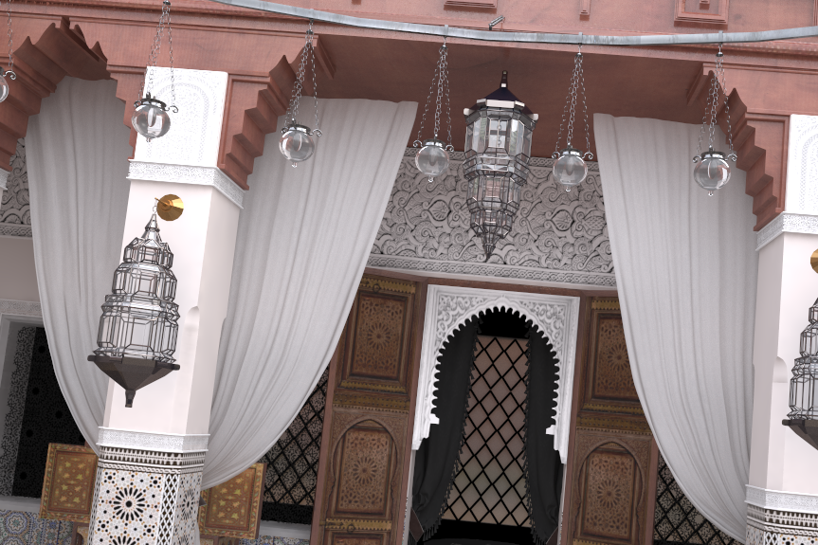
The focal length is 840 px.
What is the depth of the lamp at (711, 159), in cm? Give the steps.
Endpoints: (722, 41), (709, 195)
Real size ≈ 34.0 cm
Apparent size = sqrt((722 - 709)^2 + (195 - 41)^2) = 155 px
Distance from the camera = focal length * real size / apparent size = 840 * 34.0 / 155 = 184.3 cm
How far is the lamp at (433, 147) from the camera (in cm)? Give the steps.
Endpoints: (445, 25), (430, 183)
Real size ≈ 36.6 cm
Apparent size = sqrt((445 - 430)^2 + (183 - 25)^2) = 159 px
Distance from the camera = focal length * real size / apparent size = 840 * 36.6 / 159 = 193.4 cm
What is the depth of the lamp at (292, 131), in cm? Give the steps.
Endpoints: (312, 21), (279, 149)
Real size ≈ 30.4 cm
Apparent size = sqrt((312 - 279)^2 + (149 - 21)^2) = 132 px
Distance from the camera = focal length * real size / apparent size = 840 * 30.4 / 132 = 193.5 cm
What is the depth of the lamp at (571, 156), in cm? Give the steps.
Endpoints: (581, 52), (553, 175)
Real size ≈ 28.7 cm
Apparent size = sqrt((581 - 553)^2 + (175 - 52)^2) = 126 px
Distance from the camera = focal length * real size / apparent size = 840 * 28.7 / 126 = 191.3 cm
